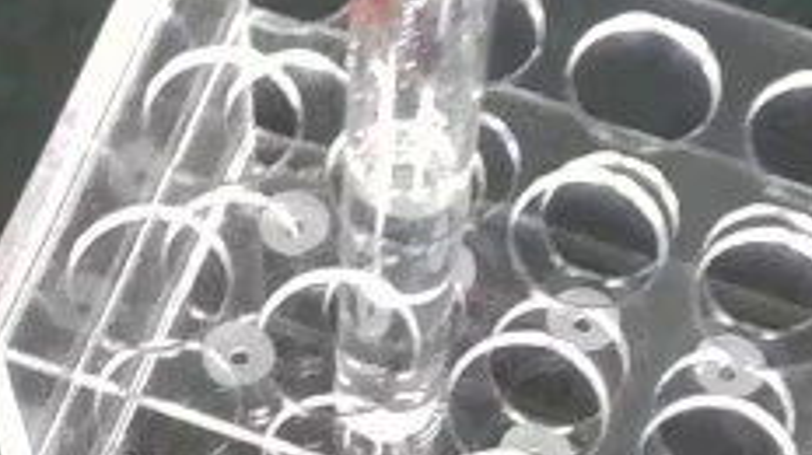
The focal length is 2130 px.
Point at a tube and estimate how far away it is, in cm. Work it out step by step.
Location: (411, 134)
Edge pixels: (352, 51), (488, 62)
Span in the image = sqrt((488 - 352)**2 + (62 - 51)**2) = 136 px
True span ~ 1.6 cm
Depth = focal length * true span / span in the image = 2130 * 1.6 / 136 = 25.1 cm
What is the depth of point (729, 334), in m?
0.280
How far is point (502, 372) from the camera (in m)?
0.288
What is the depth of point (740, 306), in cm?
27.9
